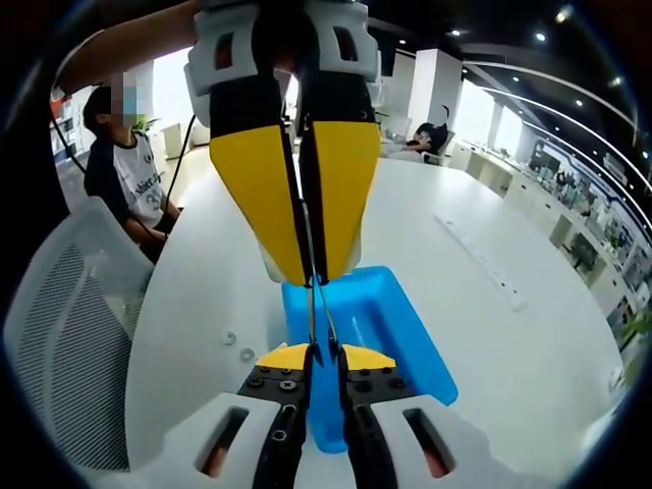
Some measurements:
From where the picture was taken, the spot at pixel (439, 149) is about one hundred ninety-three centimetres away.
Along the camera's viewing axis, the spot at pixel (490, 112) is two hundred eighty-two centimetres out.
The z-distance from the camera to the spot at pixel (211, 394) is fifteen centimetres.
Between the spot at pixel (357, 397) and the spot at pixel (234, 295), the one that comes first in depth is the spot at pixel (357, 397).
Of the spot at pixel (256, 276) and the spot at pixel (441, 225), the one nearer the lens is the spot at pixel (256, 276).
